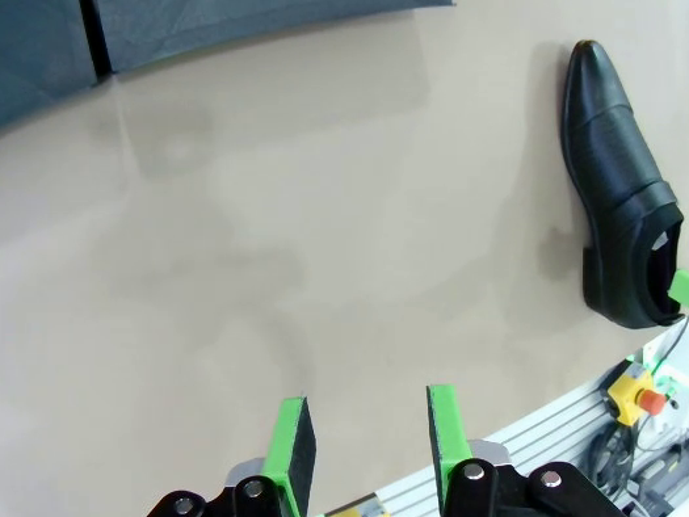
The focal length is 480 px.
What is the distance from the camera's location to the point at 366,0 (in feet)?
0.853

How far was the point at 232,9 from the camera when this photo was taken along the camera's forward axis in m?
0.235

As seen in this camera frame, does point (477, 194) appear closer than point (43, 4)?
No

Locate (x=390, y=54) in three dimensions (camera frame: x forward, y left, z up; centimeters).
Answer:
(33.5, -3.3, 15.4)

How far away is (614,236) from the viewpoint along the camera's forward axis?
0.371 m

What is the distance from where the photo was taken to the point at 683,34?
0.440m

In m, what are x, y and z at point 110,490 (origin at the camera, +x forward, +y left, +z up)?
(0.323, 0.193, -0.185)

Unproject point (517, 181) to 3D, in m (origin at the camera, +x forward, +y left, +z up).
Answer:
(0.393, -0.150, 0.068)

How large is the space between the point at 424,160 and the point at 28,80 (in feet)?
0.921

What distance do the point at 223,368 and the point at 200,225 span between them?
107 millimetres

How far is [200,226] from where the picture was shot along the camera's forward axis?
316 millimetres

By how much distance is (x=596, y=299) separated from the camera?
417 millimetres

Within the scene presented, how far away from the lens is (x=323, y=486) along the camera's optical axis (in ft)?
1.265

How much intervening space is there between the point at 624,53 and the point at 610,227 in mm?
206

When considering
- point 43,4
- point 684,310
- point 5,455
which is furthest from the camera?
point 684,310

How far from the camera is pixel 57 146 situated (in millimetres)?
272

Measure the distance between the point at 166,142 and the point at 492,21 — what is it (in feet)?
0.914

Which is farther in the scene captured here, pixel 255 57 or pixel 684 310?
pixel 684 310

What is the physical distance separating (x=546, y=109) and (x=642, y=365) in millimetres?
554

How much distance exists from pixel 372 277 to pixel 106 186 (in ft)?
0.673

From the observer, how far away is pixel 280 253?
338 mm

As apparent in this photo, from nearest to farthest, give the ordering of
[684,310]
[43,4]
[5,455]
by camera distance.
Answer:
[43,4] < [5,455] < [684,310]

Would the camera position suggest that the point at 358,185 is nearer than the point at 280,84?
No
